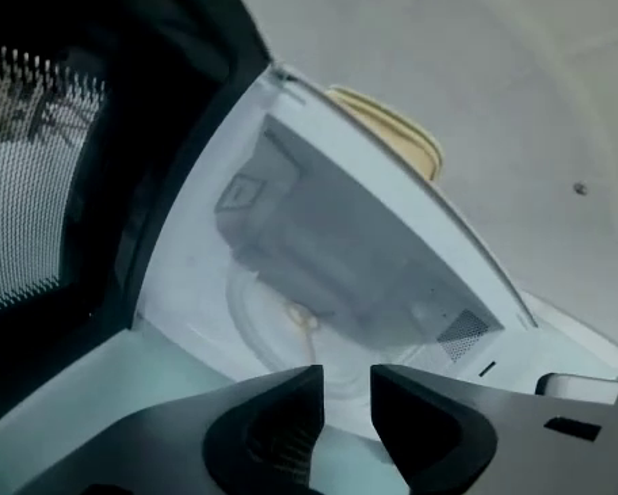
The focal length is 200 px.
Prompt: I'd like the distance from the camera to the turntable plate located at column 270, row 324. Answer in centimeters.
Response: 23.5 cm

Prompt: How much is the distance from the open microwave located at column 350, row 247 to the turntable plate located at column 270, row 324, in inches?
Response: 9.0 in

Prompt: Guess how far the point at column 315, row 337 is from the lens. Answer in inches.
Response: 10.6 in

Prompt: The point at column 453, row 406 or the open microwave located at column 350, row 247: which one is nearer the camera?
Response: The point at column 453, row 406

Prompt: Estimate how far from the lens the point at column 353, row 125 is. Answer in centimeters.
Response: 11.5 cm

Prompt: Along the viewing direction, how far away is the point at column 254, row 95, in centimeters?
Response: 11.1 cm

